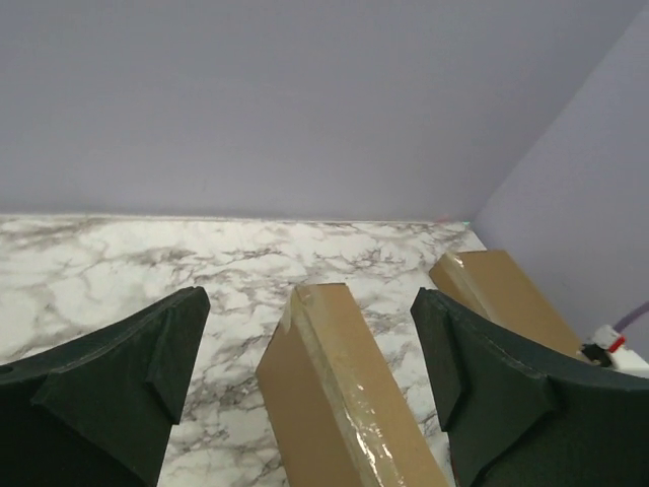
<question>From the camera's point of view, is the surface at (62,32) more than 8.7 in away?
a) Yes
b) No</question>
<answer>a</answer>
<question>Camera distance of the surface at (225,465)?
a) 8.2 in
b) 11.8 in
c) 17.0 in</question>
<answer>c</answer>
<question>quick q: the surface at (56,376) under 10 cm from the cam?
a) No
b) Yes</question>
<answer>b</answer>
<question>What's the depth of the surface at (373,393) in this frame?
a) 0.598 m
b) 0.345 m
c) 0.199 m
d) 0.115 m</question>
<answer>b</answer>
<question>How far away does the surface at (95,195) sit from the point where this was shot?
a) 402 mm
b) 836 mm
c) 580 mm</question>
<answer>c</answer>
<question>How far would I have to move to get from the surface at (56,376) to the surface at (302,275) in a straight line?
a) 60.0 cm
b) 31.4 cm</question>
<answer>a</answer>
